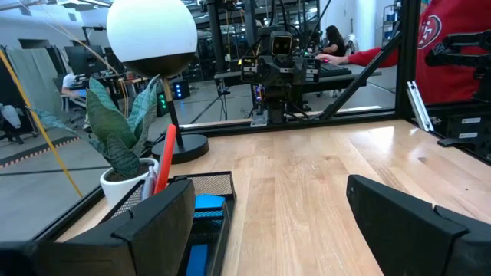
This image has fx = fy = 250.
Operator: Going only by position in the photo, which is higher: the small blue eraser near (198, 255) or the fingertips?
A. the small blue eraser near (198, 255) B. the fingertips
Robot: B. the fingertips
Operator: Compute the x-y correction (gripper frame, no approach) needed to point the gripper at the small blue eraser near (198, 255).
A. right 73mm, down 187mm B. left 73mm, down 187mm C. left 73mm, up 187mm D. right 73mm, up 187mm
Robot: B. left 73mm, down 187mm
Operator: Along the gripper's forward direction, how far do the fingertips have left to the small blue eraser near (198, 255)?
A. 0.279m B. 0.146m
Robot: B. 0.146m
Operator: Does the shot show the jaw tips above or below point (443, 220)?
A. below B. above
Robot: B. above
